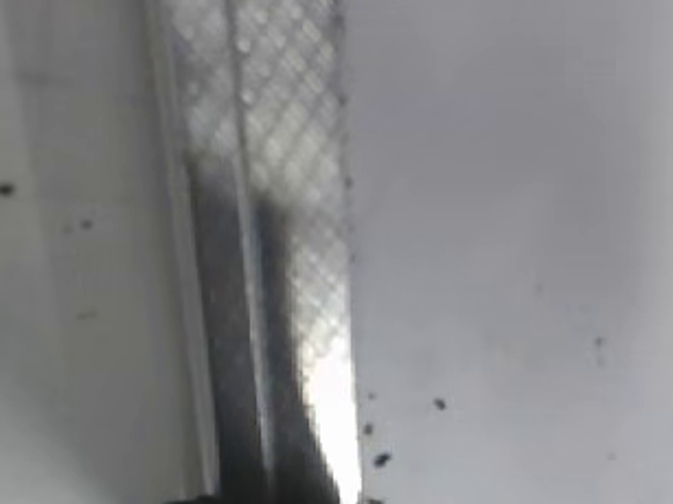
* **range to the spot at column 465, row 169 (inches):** 4.9
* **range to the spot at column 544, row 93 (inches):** 4.9
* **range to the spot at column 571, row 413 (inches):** 5.4
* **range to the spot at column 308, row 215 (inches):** 4.6
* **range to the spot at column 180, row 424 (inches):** 4.9
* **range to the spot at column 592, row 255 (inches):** 5.2
